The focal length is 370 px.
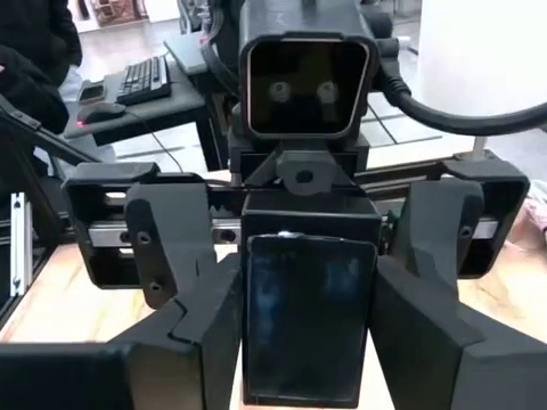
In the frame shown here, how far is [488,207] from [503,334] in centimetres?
10.3

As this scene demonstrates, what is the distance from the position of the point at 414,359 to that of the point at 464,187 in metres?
0.079

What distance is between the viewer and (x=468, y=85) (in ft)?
1.331

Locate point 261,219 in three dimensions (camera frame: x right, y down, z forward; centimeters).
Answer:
(-0.3, 0.3, 9.1)

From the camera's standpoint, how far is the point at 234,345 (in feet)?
0.281

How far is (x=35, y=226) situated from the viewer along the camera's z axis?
1.896 feet

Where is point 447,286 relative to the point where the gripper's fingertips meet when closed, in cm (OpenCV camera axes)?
(4.5, 0.6, 0.7)

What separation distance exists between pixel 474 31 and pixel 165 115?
2.452 ft

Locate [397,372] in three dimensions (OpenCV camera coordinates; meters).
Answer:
(0.027, 0.037, 0.081)

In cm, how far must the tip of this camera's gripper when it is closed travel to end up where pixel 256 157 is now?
5.9

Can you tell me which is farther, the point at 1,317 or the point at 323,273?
the point at 1,317

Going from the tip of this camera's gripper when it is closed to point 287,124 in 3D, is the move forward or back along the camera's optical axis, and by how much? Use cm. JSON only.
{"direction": "forward", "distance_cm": 3.8}

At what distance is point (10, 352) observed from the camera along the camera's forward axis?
35 millimetres

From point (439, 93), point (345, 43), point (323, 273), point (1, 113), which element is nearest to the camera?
point (323, 273)

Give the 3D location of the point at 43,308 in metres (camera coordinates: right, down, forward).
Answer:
(-0.310, 0.139, 0.493)

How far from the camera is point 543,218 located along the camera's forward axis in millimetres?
451

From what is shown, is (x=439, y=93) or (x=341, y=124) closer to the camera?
(x=341, y=124)

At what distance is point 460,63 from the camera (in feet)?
1.308

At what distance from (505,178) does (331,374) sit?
0.329ft

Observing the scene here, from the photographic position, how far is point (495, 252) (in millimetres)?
159

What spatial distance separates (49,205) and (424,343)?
0.634 meters

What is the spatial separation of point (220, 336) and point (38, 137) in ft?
1.801

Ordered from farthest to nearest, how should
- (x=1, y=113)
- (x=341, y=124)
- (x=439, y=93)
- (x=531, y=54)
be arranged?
(x=1, y=113) > (x=439, y=93) > (x=531, y=54) > (x=341, y=124)

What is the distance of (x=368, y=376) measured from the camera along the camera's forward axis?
1.167ft

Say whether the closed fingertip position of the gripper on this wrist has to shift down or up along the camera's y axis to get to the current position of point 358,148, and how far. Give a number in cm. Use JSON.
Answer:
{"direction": "up", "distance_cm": 4.3}

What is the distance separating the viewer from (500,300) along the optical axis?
406mm

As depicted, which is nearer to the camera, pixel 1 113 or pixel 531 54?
pixel 531 54
